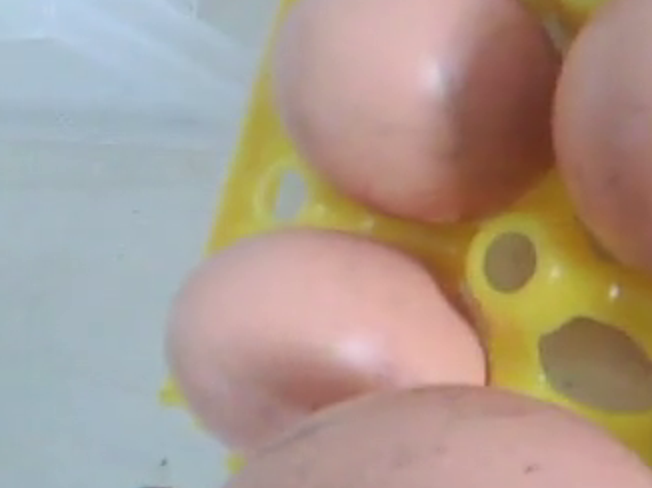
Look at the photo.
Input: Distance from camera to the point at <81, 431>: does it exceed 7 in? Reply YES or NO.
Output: YES
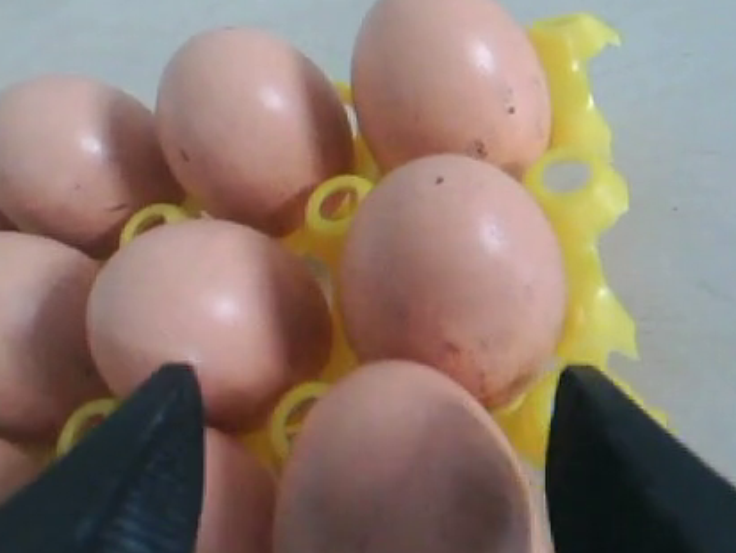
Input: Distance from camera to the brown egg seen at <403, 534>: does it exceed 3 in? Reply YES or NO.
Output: YES
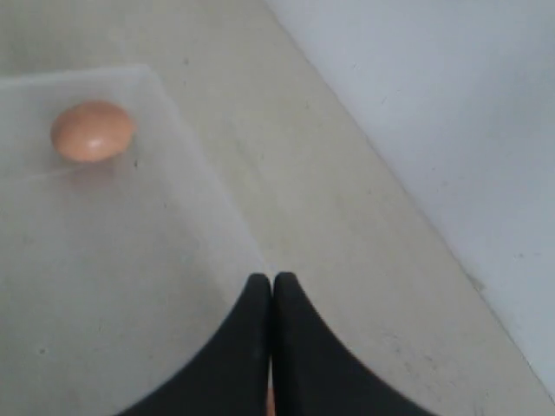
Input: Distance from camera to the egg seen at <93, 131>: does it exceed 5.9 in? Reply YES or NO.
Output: YES
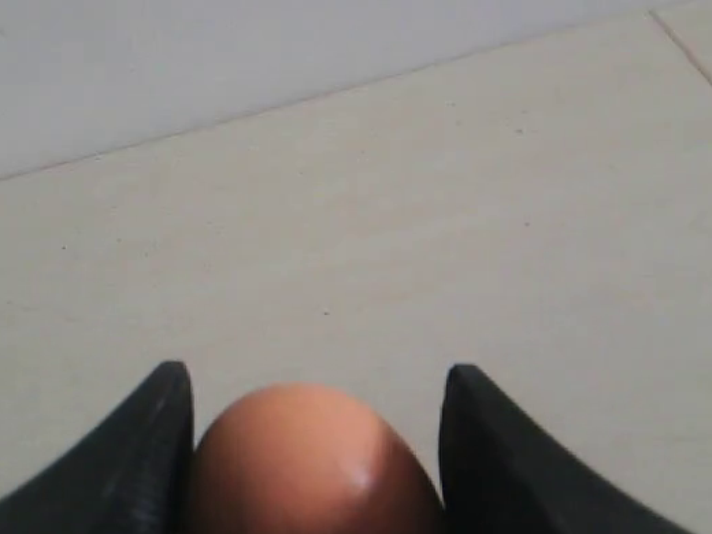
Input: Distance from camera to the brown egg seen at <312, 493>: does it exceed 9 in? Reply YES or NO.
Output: NO
